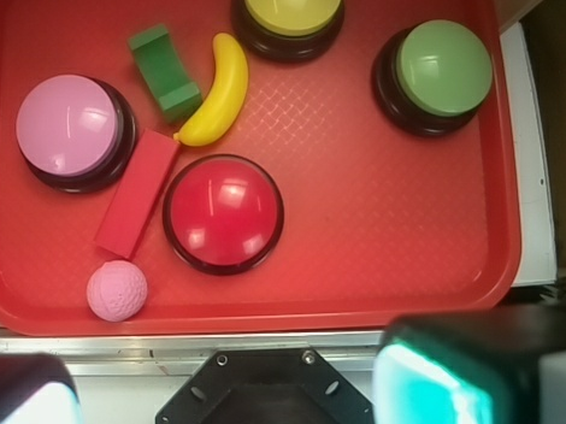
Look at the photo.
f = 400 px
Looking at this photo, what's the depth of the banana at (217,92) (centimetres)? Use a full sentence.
The banana at (217,92) lies at roughly 27.9 cm from the camera.
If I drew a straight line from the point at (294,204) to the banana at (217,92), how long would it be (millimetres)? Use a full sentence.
The direct distance between the point at (294,204) and the banana at (217,92) works out to 97 mm.
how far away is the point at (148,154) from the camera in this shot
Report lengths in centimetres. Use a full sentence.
Along the camera's viewing axis, the point at (148,154) is 27.5 cm out.
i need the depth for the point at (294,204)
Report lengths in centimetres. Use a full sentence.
From the viewpoint of this photo, the point at (294,204) is 29.7 cm away.
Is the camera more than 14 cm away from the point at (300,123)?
Yes.
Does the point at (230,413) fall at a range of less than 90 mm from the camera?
No.
